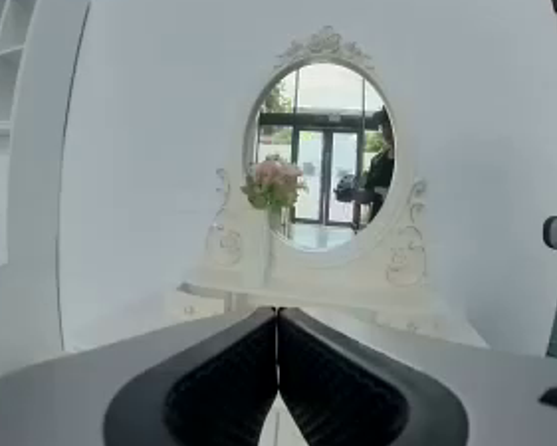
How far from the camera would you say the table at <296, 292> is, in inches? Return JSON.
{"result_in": 33.0}
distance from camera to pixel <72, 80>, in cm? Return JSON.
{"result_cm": 105.7}
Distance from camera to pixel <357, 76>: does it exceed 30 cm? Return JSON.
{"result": true}
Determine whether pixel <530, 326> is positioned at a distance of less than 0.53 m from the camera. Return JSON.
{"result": false}
